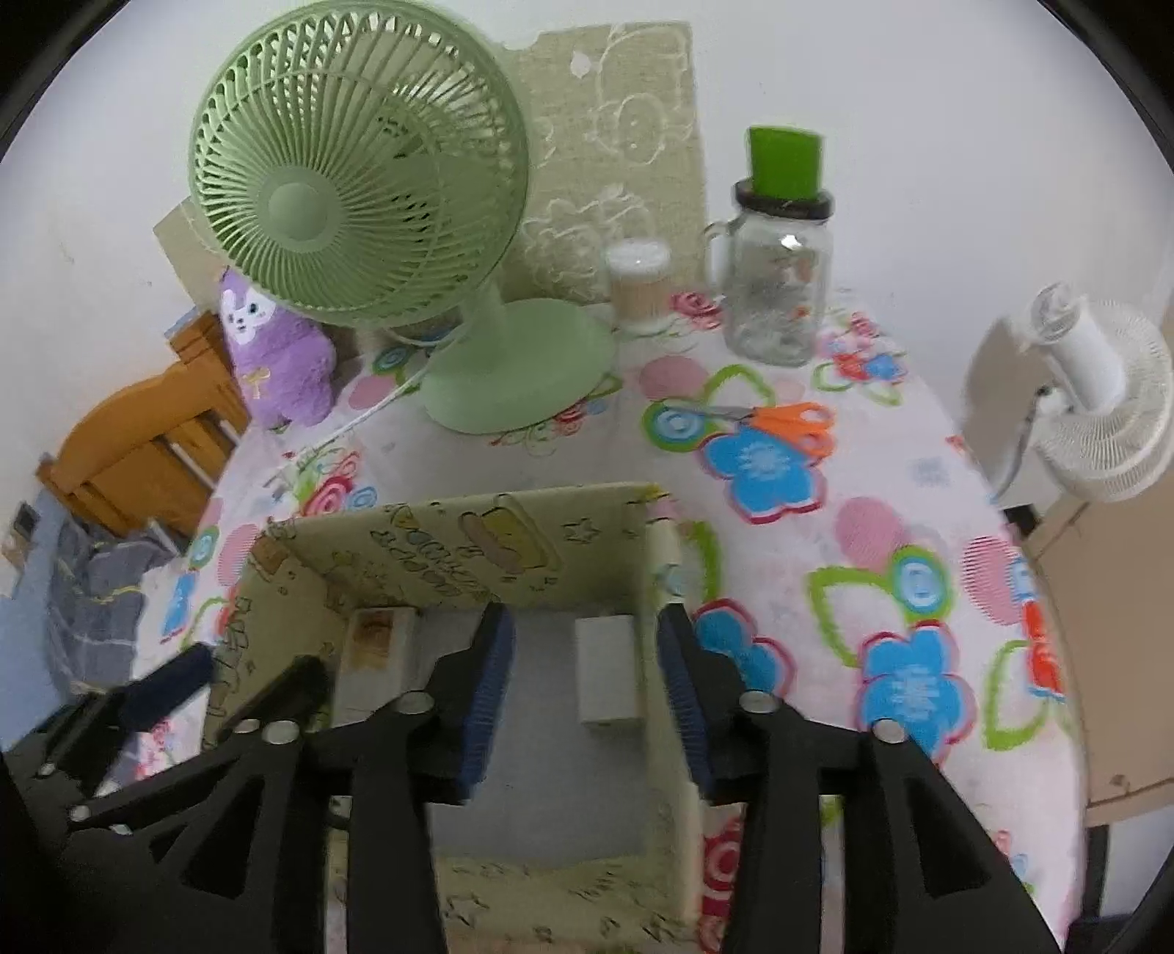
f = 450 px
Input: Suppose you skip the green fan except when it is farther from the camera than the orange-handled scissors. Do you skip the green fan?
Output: yes
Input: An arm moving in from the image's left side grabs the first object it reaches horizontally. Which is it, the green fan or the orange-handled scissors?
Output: the green fan
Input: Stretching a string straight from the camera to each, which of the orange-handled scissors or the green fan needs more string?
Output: the orange-handled scissors
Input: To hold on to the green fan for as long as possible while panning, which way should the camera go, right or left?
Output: left
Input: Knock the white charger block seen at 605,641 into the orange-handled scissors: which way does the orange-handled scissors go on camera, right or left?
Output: right
